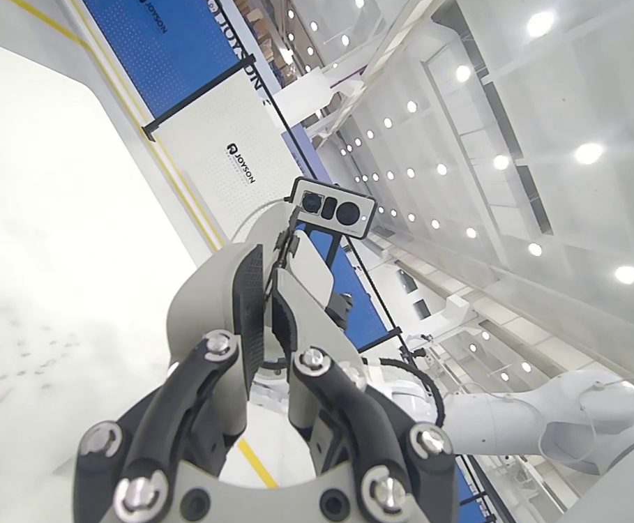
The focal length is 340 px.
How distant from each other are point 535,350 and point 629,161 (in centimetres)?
407.2

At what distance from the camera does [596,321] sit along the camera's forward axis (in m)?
6.664

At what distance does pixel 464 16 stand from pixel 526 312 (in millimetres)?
6493

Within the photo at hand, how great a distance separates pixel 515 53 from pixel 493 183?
2565mm

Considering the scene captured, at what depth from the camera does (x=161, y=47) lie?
2712 millimetres

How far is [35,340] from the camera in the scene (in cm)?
24.1

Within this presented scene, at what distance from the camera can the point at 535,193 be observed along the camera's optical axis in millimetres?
7641

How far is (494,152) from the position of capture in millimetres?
7777

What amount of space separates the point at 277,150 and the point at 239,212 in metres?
0.665

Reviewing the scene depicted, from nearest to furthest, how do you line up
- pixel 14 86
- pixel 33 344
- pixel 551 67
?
pixel 33 344
pixel 14 86
pixel 551 67

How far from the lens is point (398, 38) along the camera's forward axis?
7.688 metres

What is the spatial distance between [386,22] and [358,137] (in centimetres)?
287.5

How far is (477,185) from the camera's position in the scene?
8.055 metres

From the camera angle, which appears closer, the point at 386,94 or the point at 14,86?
the point at 14,86

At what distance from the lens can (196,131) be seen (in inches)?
115.29

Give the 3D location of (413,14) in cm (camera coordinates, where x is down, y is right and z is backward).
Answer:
(-504.4, 197.0, -706.5)

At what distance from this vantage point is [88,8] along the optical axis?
2.578 meters

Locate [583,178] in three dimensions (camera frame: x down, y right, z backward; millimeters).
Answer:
(-1541, 4934, -6624)

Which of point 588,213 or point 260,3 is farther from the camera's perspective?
point 260,3

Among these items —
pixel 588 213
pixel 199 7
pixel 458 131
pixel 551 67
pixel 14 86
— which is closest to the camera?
pixel 14 86

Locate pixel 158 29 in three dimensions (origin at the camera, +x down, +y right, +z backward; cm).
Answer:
(-198.1, -133.3, -267.3)

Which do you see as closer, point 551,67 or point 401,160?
point 551,67

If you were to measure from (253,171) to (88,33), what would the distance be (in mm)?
1890
